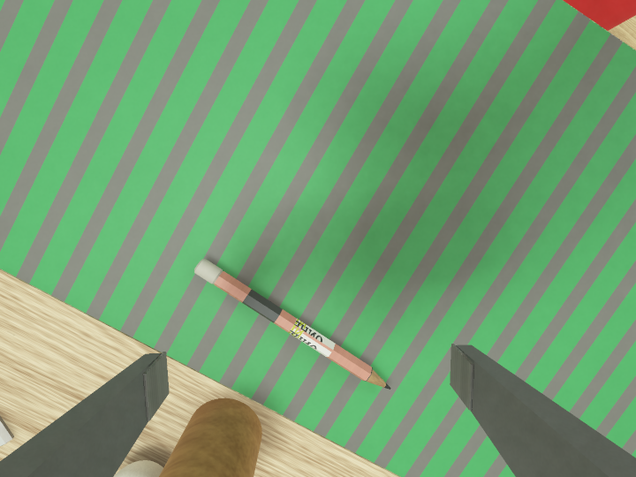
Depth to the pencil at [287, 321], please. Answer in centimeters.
19.9cm
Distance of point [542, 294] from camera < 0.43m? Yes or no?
yes
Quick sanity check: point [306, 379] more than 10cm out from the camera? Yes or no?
yes
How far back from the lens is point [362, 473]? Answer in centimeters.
22.1cm
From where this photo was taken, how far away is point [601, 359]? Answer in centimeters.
21.5cm
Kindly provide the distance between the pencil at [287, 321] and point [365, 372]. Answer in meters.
0.056m
